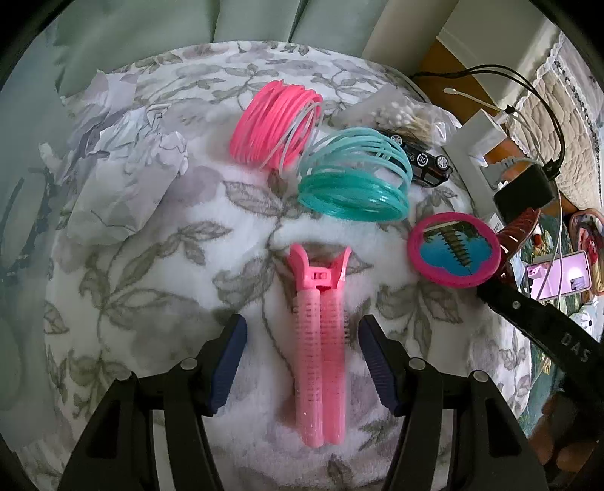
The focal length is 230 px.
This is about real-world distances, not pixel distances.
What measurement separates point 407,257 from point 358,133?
89 millimetres

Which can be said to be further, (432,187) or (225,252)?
(432,187)

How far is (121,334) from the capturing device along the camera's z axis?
100 millimetres

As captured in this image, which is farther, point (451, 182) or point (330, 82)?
point (330, 82)

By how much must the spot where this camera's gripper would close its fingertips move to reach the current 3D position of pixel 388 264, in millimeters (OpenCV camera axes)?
(58, -31, 15)

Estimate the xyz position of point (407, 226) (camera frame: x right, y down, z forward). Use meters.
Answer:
(0.080, -0.025, 0.159)

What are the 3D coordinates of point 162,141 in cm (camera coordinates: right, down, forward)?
(-7.3, -6.2, 9.4)

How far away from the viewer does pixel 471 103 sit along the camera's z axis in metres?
0.184

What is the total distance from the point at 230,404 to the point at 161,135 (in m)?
0.147

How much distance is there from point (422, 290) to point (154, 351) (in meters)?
0.172

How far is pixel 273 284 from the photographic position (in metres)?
0.128

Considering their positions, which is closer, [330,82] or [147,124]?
[147,124]

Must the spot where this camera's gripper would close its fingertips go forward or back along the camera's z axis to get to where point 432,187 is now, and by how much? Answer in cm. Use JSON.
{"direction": "forward", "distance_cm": 5.2}

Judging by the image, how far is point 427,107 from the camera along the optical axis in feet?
0.412

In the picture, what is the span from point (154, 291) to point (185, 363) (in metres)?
0.060

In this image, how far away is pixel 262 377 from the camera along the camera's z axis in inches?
4.32

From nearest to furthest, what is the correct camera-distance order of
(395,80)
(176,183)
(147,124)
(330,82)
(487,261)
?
(147,124), (487,261), (176,183), (330,82), (395,80)

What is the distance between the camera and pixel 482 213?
0.607 ft

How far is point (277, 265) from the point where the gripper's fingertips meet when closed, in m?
0.034

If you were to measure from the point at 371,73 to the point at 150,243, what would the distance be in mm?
359

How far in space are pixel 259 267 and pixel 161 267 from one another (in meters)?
0.060

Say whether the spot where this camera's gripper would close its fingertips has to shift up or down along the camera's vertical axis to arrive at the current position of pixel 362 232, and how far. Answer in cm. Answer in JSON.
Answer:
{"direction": "up", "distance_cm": 5.2}

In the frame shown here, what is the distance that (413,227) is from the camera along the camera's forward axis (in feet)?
0.526

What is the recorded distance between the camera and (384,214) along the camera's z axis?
0.136 m

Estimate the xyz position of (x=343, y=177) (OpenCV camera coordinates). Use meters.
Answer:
(0.019, -0.037, 0.100)

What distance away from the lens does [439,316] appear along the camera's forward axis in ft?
0.459

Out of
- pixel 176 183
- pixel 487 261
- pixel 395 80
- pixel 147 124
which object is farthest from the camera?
pixel 395 80
